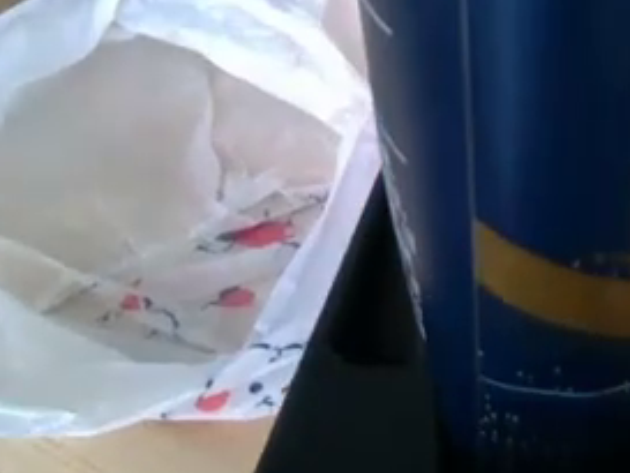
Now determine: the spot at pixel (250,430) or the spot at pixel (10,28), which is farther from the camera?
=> spot at pixel (10,28)
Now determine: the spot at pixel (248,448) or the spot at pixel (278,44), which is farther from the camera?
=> spot at pixel (278,44)
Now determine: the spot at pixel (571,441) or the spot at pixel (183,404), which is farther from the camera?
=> spot at pixel (183,404)
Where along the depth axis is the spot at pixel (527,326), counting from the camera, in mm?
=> 63
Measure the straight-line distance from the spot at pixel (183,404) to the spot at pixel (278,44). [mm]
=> 213
